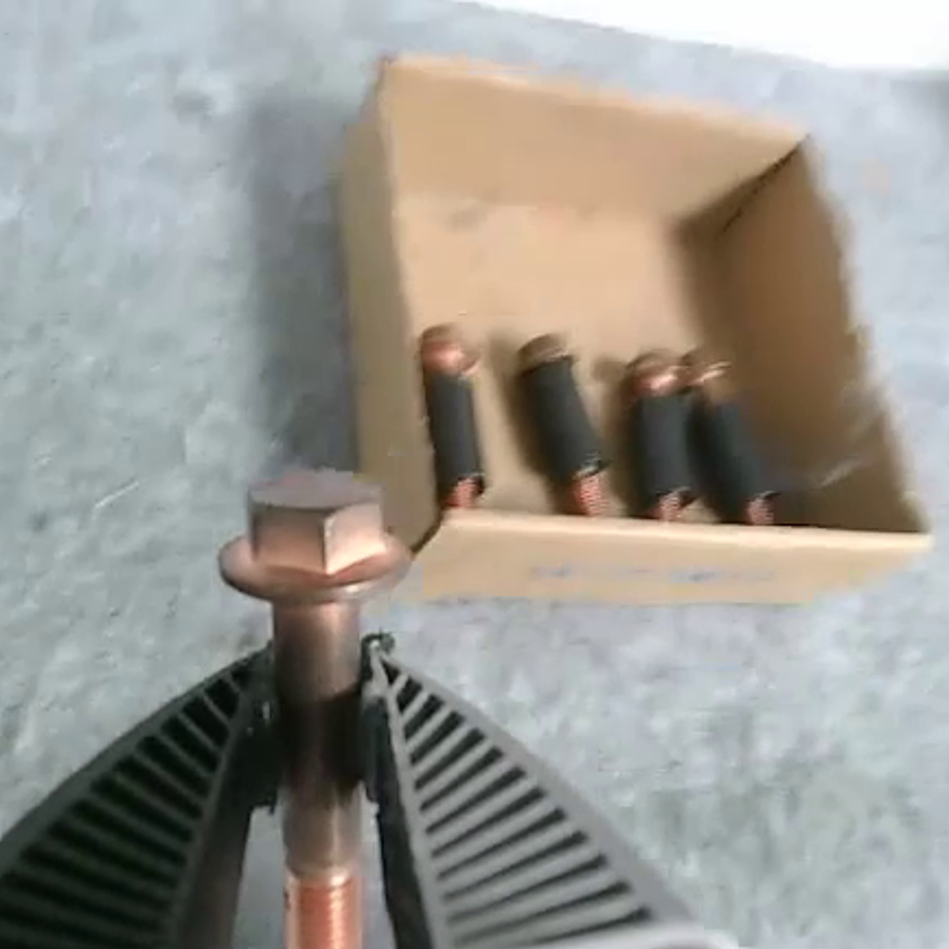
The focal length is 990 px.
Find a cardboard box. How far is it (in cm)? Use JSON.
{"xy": [516, 207], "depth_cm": 36.0}
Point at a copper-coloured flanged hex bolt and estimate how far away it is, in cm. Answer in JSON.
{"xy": [316, 553], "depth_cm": 10.9}
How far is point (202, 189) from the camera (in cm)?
32.7
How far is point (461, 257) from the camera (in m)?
0.34
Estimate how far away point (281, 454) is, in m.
0.29
